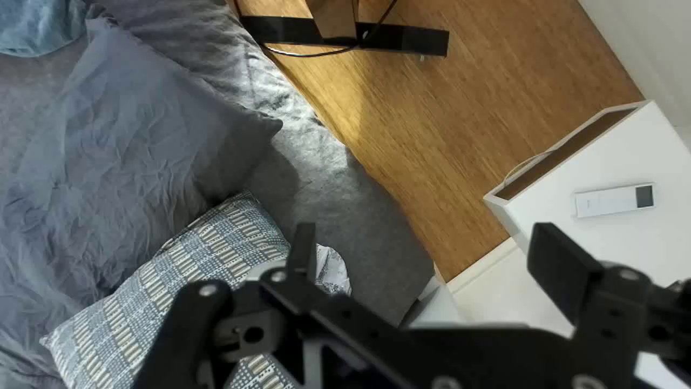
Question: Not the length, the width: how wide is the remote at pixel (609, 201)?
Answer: 1.8 inches

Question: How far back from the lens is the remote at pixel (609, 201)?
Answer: 26.1 inches

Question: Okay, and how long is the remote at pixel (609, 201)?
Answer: 5.0 inches

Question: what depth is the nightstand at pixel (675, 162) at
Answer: 26.1 inches

